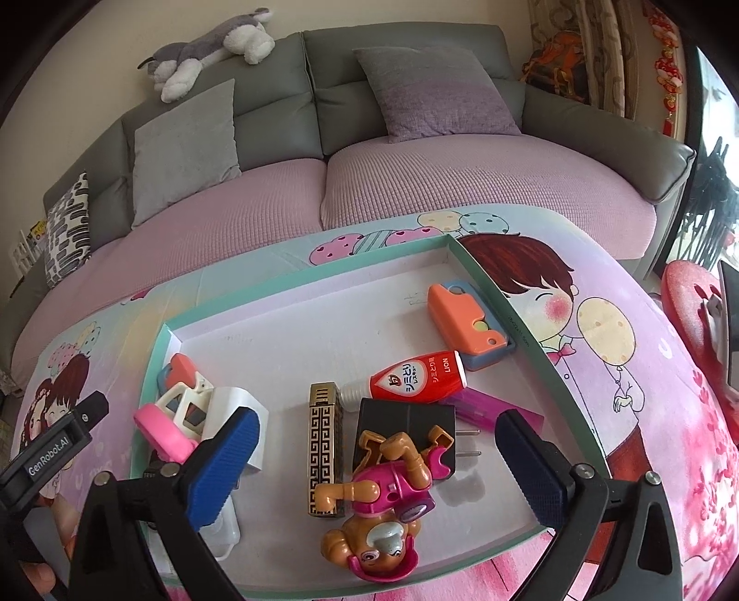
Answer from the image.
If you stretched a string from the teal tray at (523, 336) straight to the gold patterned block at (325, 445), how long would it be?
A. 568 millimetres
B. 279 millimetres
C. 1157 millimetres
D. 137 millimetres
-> D
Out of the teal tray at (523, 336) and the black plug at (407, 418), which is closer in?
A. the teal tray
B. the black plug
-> B
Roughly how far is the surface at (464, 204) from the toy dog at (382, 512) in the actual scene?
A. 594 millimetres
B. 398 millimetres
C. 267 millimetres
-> B
